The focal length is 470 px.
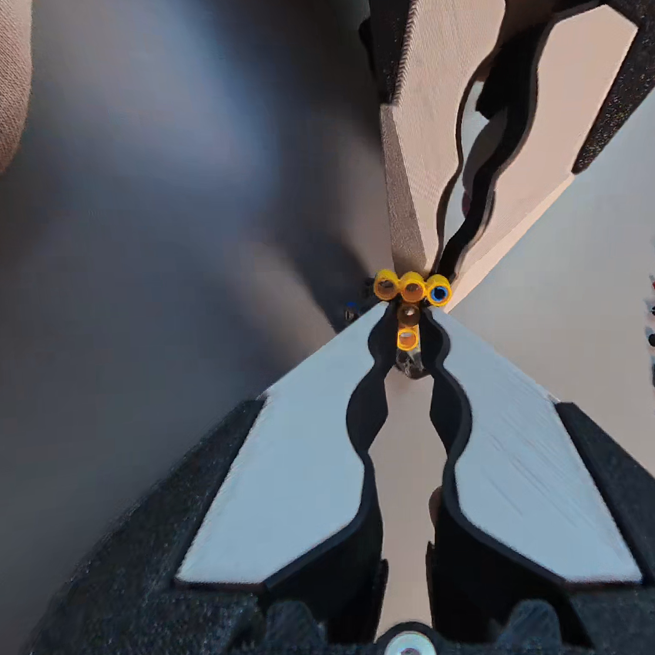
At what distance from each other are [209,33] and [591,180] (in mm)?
201

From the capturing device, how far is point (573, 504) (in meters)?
0.066

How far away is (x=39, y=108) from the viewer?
0.573 ft

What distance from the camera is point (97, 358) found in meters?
0.156

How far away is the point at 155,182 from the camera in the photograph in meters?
0.178

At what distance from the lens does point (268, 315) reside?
175 mm

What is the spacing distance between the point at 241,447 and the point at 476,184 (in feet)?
0.364

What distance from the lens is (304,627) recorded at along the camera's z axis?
57 millimetres

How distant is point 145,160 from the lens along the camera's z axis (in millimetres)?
180

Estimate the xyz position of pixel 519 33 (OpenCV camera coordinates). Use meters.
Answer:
(0.059, -0.089, 0.141)

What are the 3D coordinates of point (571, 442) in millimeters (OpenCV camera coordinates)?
(44, 21, 78)

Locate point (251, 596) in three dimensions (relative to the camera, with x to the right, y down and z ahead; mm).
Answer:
(-9, 35, 63)

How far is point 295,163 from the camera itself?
197mm

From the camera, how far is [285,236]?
18.6 cm
